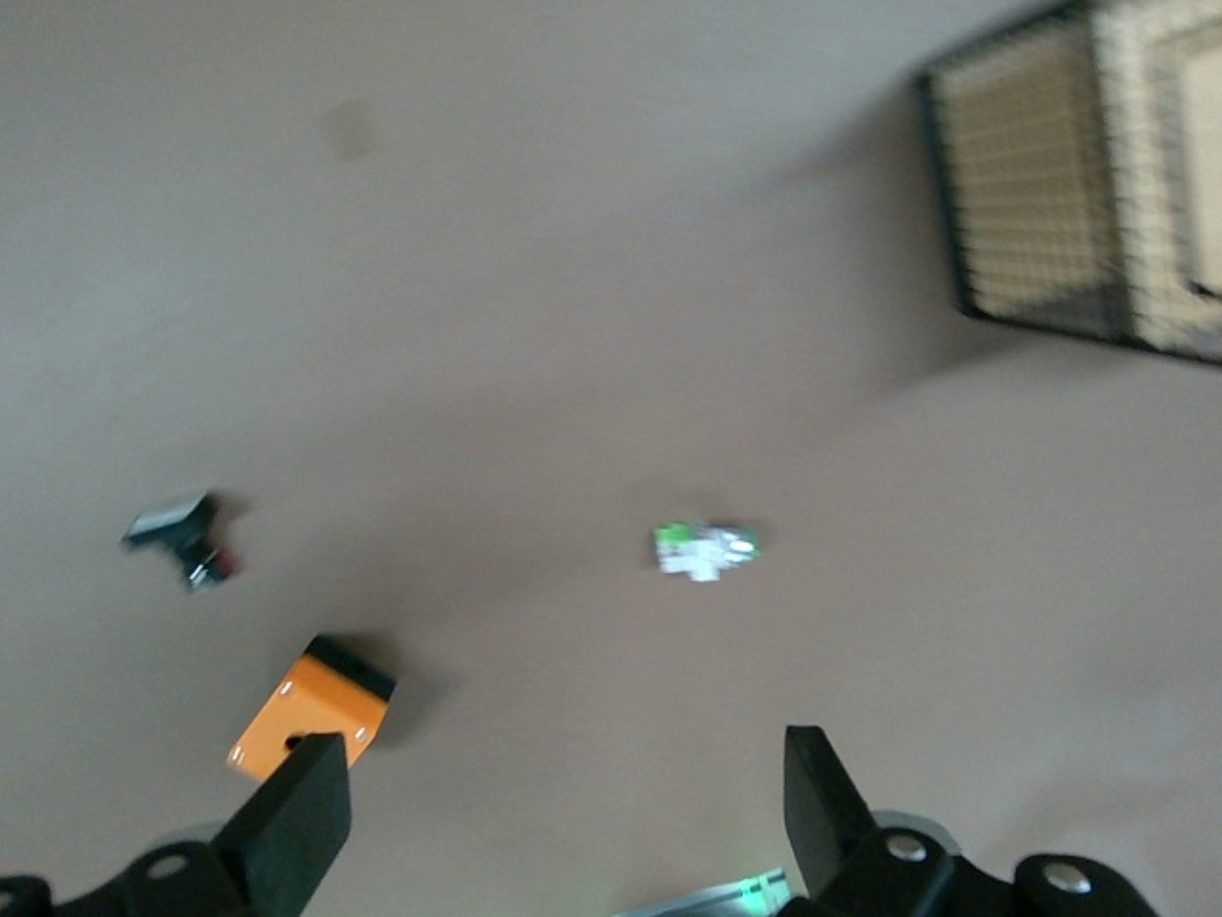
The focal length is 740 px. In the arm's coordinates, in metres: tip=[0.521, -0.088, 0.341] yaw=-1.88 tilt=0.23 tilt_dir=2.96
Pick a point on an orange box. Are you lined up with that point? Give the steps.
Orange box: pixel (329, 692)
Going straight down, the gripper lands at: (584, 397)
Error right in the image ≈ -0.179 m
Error up in the image ≈ -0.188 m
Image right, in the arm's axes = (cos(yaw), sin(yaw)) = (cos(-1.88), sin(-1.88)) = (-0.304, -0.953)
Image up, in the arm's axes = (-sin(yaw), cos(yaw)) = (0.953, -0.304)
Move = error right × image right + error up × image up = -0.179 × (-0.304, -0.953) + (-0.188) × (0.953, -0.304) = (-0.125, 0.228) m
Target = tip + move = (0.521, -0.088) + (-0.125, 0.228) = (0.396, 0.140) m
Distance to move = √((-0.125)² + 0.228²) = 0.260 m
Lined up (within 0.02 m)? 0.260 ≥ 0.02, so no
